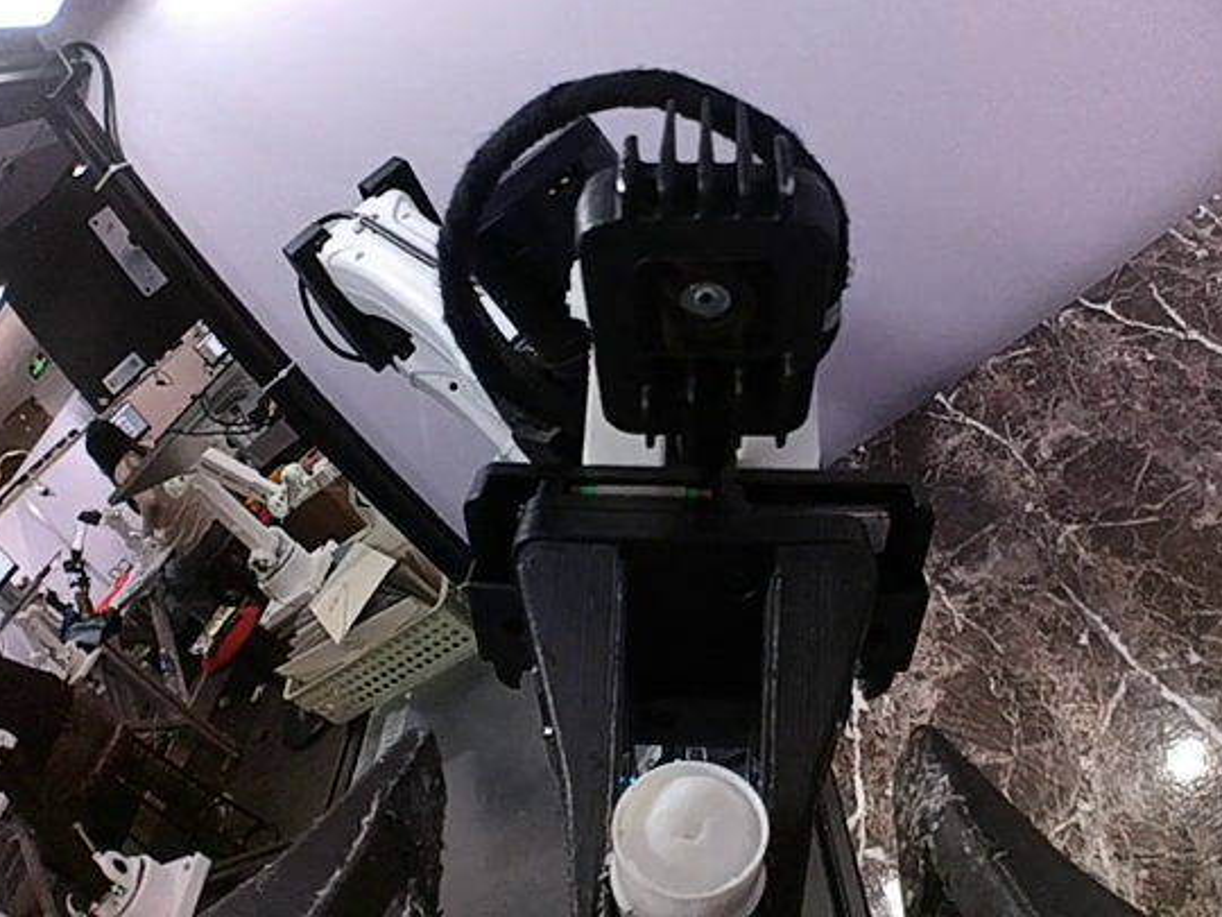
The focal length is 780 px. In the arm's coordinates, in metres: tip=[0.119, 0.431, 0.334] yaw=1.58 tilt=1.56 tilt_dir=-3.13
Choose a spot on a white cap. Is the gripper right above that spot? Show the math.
White cap: at (691, 827)
Spot straight below the gripper: (700, 794)
Offset right in the picture ≈ -0.001 m
Offset up in the picture ≈ -0.005 m
Picture right, in the arm's axes = (cos(yaw), sin(yaw)) = (cos(1.58), sin(1.58)) = (-0.009, 1.000)
Picture up, in the arm's axes = (-sin(yaw), cos(yaw)) = (-1.000, -0.009)
Move = offset right * picture right + offset up * picture up = -0.001 * (-0.009, 1.000) + (-0.005) * (-1.000, -0.009) = (0.005, -0.001) m
Goal = tip + move = (0.119, 0.431) + (0.005, -0.001) = (0.124, 0.430) m
Distance to move = sqrt(0.005^2 + (-0.001)^2) = 0.005 m
Lined up (within 0.02 m)? 0.005 < 0.02, so yes
